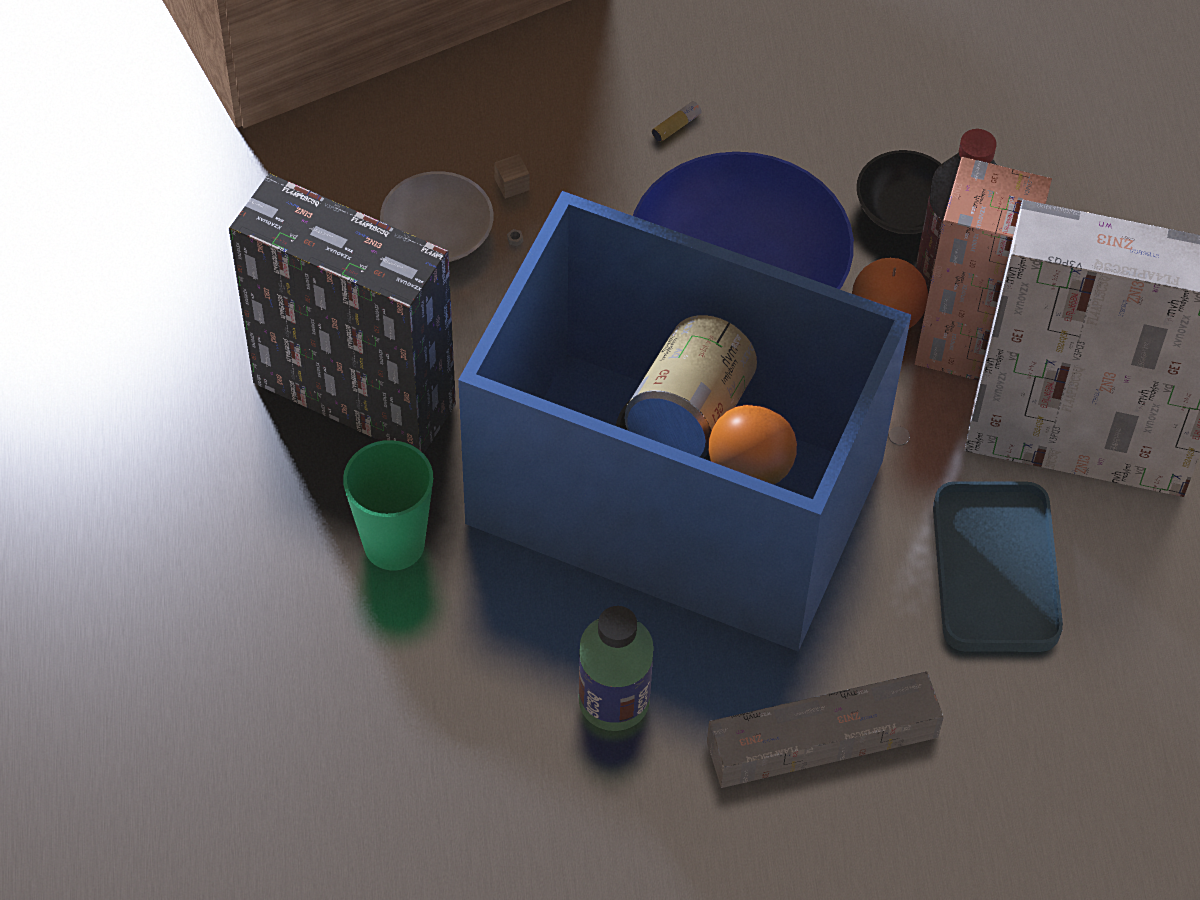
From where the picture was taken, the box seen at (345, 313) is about 2.25 metres away.
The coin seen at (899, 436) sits 2.41 metres from the camera.
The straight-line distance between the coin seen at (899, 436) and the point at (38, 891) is 0.81 metres.
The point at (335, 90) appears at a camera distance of 2.60 metres.
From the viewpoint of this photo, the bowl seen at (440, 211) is 2.52 metres away.
